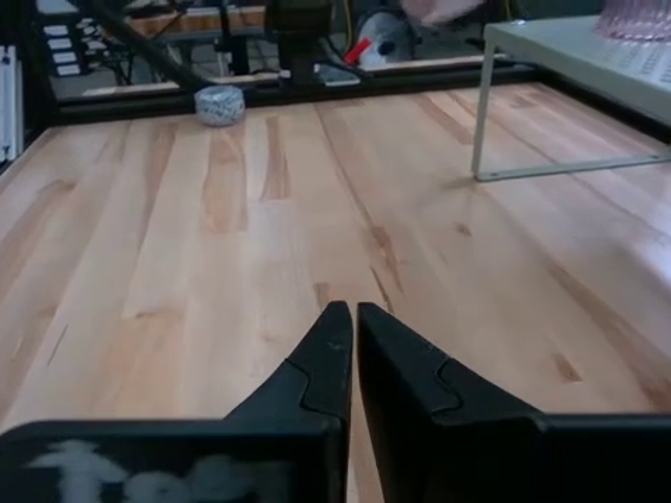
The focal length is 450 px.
Prompt: Which one is farther, camera-wise: the point at (116,38) or the point at (137,383)?
Response: The point at (116,38)

Prompt: how far between the point at (569,245) and the point at (190,69)
Response: 53.1 centimetres

Prompt: Work out how much farther the point at (190,69) lies from the camera than the point at (188,309) does.
Response: 32.3 centimetres

Prompt: Tell me the distance from the camera to the point at (569,245).
Response: 35.0 centimetres

Prompt: Could you estimate how far the point at (80,74) is from the camera?
Response: 158.1 centimetres

Prompt: Distance from the point at (116,38) to the point at (188,309)?
Response: 46.4 centimetres

Prompt: Could you tell me how far apart the point at (80,74) and the point at (137,383) really are?
Response: 171.0 centimetres

